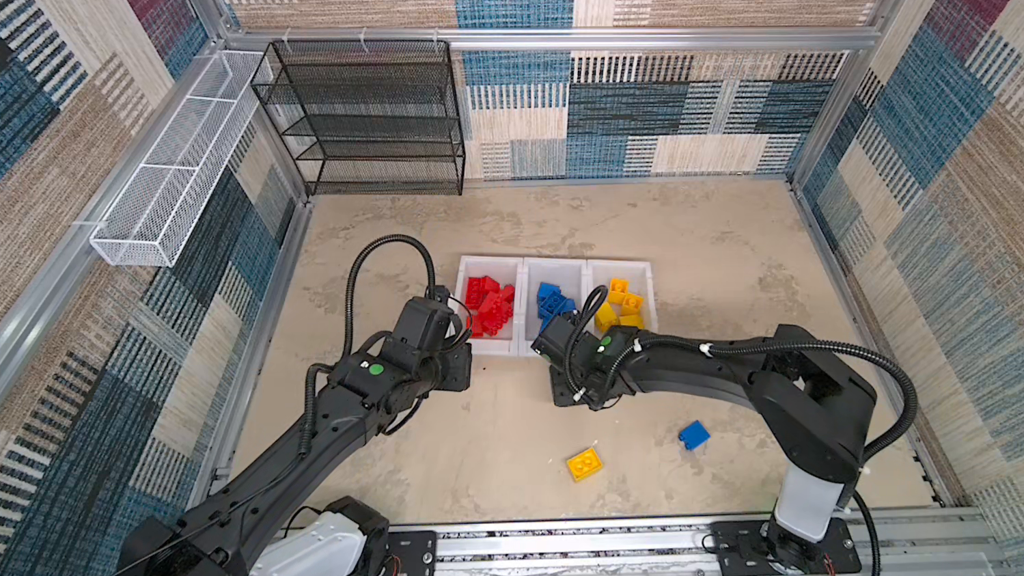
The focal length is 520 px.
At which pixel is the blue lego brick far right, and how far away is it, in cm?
(694, 434), 85.2 cm
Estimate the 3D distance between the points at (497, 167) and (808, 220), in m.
0.739
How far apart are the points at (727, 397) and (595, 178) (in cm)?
78.2
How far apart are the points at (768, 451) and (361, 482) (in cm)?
65.8
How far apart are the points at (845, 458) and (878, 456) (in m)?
0.078
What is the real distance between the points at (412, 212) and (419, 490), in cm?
59.1
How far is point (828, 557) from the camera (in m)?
0.742
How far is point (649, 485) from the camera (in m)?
0.817
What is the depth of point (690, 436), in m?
0.850
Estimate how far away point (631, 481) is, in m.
0.816
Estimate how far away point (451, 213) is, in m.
1.169
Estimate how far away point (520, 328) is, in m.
0.906
